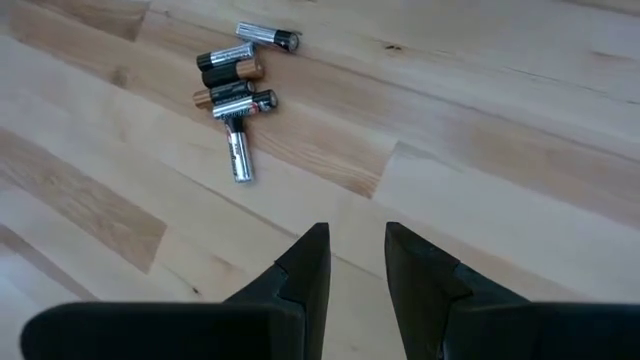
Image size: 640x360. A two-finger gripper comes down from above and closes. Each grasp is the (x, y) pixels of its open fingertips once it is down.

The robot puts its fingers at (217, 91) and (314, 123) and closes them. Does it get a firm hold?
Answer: No

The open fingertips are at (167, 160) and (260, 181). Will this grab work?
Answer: No

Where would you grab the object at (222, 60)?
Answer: [[194, 81], [290, 89]]

